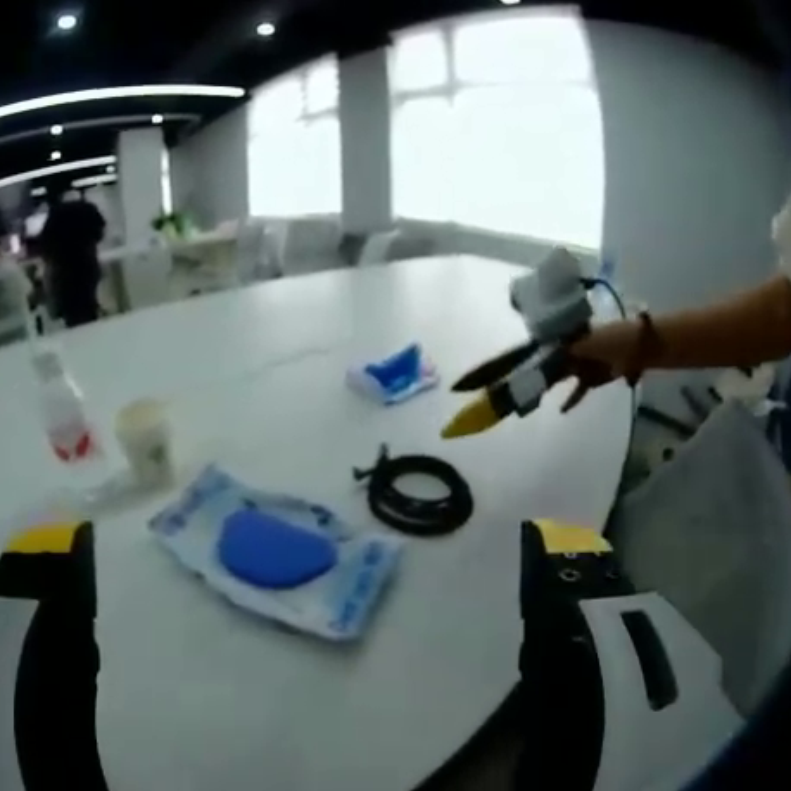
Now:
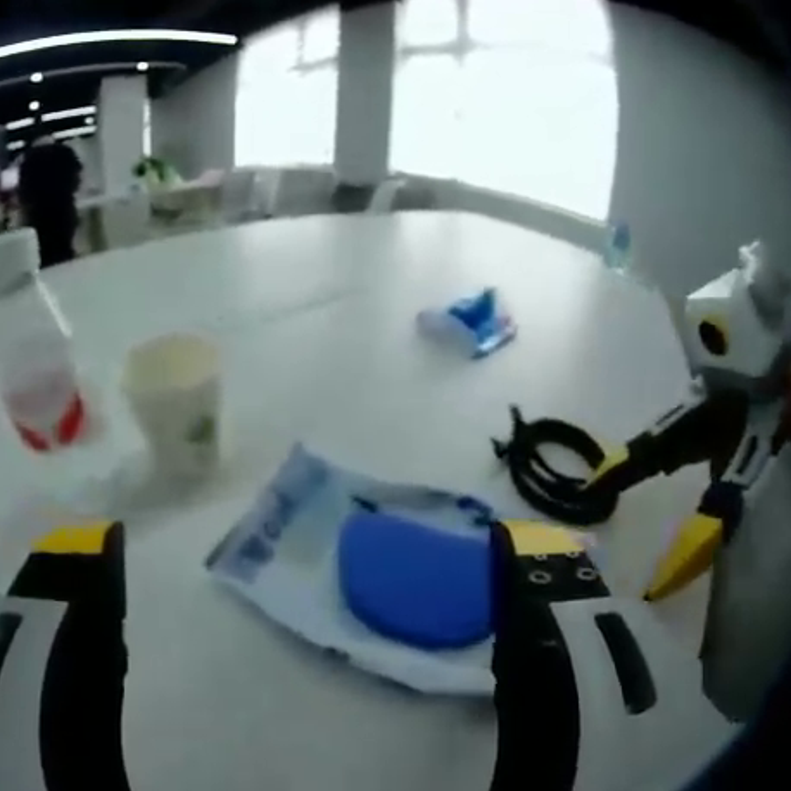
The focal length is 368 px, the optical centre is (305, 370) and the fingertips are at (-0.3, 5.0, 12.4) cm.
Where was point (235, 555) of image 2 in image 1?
[166, 521]
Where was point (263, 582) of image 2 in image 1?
[180, 538]
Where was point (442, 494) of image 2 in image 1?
[300, 502]
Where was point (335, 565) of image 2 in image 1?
[218, 535]
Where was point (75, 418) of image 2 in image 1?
[85, 444]
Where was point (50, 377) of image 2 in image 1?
[71, 421]
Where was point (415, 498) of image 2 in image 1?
[282, 502]
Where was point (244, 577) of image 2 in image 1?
[169, 534]
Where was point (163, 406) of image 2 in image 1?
[135, 438]
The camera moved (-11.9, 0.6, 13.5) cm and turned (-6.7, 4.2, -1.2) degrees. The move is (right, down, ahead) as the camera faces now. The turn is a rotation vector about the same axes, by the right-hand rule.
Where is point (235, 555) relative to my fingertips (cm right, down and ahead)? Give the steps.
In image 1: (166, 521)
Lens distortion: too large to triangulate
Depth by eye ~ 17.3 cm
Right of the camera ~ -3.7 cm
Down from the camera ~ 9.7 cm
From the fingertips = (right, down, depth) - fingertips = (-3.7, 9.7, 17.3) - (-0.3, 5.0, 12.4) = (-3.4, 4.7, 4.9) cm
If I closed now, would that point be between the fingertips? no
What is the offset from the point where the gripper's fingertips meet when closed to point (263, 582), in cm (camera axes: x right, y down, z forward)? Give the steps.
In image 1: (180, 538)
Lens distortion: too large to triangulate
Depth by eye ~ 16.5 cm
Right of the camera ~ -2.2 cm
Down from the camera ~ 10.9 cm
From the fingertips = (right, down, depth) - fingertips = (-2.2, 10.9, 16.5) - (-0.3, 5.0, 12.4) = (-1.9, 5.9, 4.1) cm
If I closed now, would that point be between the fingertips? no
